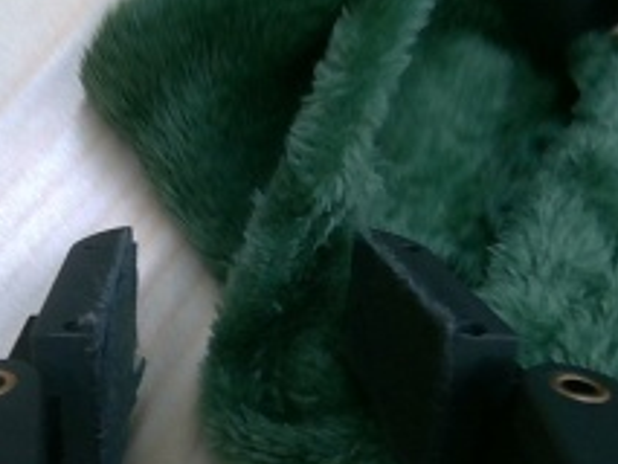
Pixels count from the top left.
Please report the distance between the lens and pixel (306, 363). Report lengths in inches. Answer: 4
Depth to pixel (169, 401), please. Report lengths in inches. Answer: 4
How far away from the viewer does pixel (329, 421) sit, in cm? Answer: 9
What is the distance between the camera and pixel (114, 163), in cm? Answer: 12
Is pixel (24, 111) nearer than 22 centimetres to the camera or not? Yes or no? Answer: yes
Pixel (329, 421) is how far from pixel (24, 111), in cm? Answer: 9
